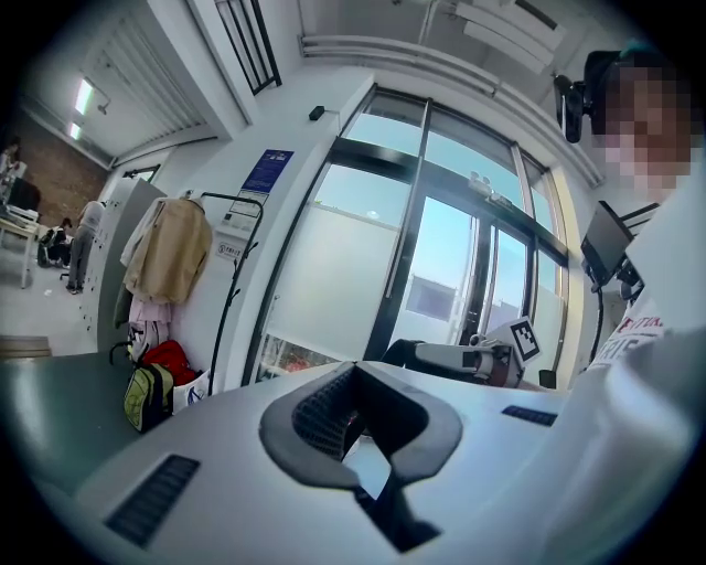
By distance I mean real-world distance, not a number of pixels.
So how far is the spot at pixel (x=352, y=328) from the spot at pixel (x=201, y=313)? 1.3m
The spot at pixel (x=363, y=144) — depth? 1.5m
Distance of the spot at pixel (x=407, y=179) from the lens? 1.6m
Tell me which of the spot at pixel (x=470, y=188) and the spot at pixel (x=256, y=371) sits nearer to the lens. the spot at pixel (x=256, y=371)
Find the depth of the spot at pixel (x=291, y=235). 1.4m
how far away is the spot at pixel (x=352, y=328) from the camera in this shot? 1.4m
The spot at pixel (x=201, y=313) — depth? 1.0m
